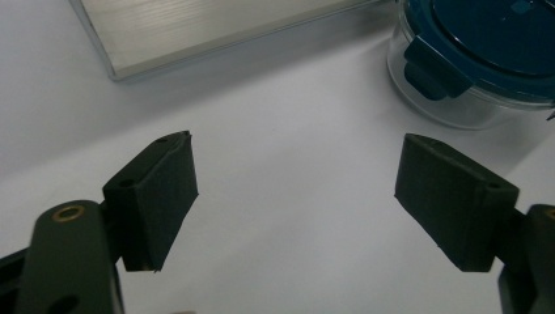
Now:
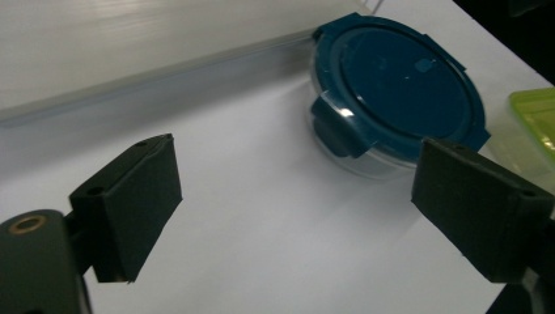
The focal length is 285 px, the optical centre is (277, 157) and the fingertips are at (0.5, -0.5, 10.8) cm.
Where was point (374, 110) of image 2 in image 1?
[472, 49]
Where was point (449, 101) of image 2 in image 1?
[553, 40]
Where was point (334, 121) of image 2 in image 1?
[432, 60]
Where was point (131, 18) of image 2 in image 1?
out of view
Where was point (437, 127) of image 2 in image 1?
[540, 65]
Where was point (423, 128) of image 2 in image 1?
[525, 66]
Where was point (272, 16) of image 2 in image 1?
out of view
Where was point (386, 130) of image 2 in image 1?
[487, 68]
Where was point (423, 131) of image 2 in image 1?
[525, 68]
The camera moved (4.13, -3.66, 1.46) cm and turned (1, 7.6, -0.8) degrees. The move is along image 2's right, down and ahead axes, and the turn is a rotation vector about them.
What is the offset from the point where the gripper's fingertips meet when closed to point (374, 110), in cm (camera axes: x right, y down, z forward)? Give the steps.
Match in image 1: (472, 49)
Lens distortion: small
Without the rotation = (472, 49) rotated by (-1, -7.6, 0.8) degrees = (421, 65)
Disparity in x = 421 - 374 = 47 px
Pixels from centre = 421 - 277 = 144 px
Depth = (focal length · move right - pixels from centre · move ahead) / disparity = (285 · 4.13 - 144 · 1.46) / 47 = (1177.05 - 210.24) / 47 = 966.81 / 47 = 20.6 cm
Right of the camera = (x - centre x) · depth / focal length = (374 - 277) · 20.6 / 285 = 7.0 cm
Down from the camera = (y - centre y) · depth / focal length = (110 - 157) · 20.6 / 285 = -3.4 cm
From the fingertips = (right, down, depth) - fingertips = (7.0, -3.4, 20.6) - (0.5, -0.5, 10.8) = (6.5, -2.9, 9.8) cm
Would the fingertips close on that exact spot? no
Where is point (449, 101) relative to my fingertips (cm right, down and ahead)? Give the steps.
Match in image 1: (553, 40)
Lens distortion: small
Without the rotation = (553, 40) rotated by (-1, -7.6, 0.8) degrees = (488, 61)
Disparity in y = 61 - 101 = -40 px
Pixels from centre = 61 - 157 = -96 px
Depth = (focal length · move down - pixels from centre · move ahead) / disparity = (285 · (-3.66) - (-96) · 1.46) / (-40) = (-1043.1 - (-140.16)) / (-40) = -902.94 / (-40) = 22.6 cm
Right of the camera = (x - centre x) · depth / focal length = (449 - 277) · 22.6 / 285 = 13.6 cm
Down from the camera = (y - centre y) · depth / focal length = (101 - 157) · 22.6 / 285 = -4.4 cm
From the fingertips = (right, down, depth) - fingertips = (13.6, -4.4, 22.6) - (0.5, -0.5, 10.8) = (13.1, -3.9, 11.8) cm
Would the fingertips close on that exact spot? no
